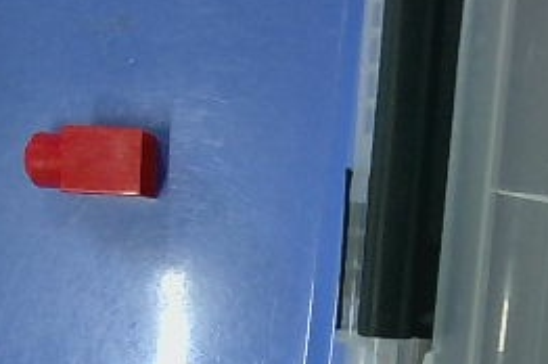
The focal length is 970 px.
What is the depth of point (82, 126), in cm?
48.5
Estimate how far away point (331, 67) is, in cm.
48.0
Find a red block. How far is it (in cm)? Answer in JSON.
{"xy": [95, 160], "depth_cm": 45.7}
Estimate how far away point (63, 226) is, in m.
0.490
